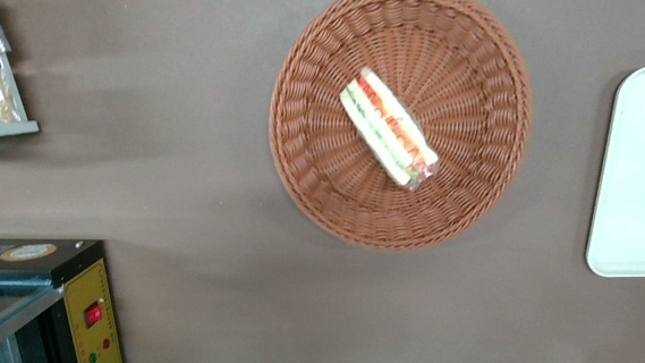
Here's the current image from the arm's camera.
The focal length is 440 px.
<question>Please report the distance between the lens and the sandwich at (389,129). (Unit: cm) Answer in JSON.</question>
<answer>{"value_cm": 45.9}</answer>
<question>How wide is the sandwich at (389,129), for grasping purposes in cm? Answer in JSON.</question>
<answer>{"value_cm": 5.1}</answer>
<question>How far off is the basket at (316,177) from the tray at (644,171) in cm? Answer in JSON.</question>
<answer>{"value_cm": 41.6}</answer>
